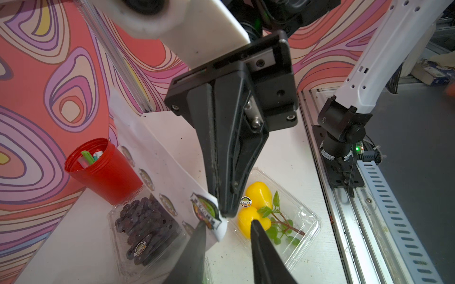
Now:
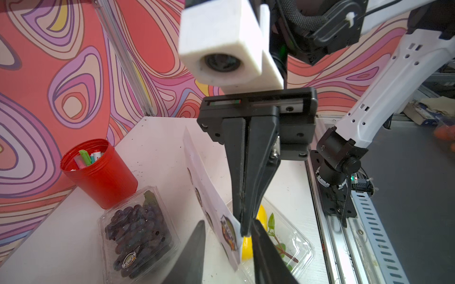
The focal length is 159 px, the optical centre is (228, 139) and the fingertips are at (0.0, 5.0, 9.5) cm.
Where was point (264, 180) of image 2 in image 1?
[249, 153]
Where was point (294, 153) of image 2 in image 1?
[281, 118]
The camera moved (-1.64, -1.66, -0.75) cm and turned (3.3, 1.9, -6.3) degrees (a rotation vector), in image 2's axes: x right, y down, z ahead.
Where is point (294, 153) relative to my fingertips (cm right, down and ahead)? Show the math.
Same point in image 1: (281, 118)
Lens distortion: small, but non-square pixels can throw off triangulation
Depth ≈ 15.8 cm
Right of the camera = (x - centre x) · depth / focal length = (294 - 228) · 15.8 / 159 = 6.6 cm
Down from the camera = (y - centre y) · depth / focal length = (153 - 139) · 15.8 / 159 = 1.4 cm
From the fingertips = (right, down, depth) - fingertips = (6.6, 1.4, 15.8) - (0.0, 5.0, 9.5) = (6.6, -3.6, 6.3) cm
Would closing now pinch that exact spot? no
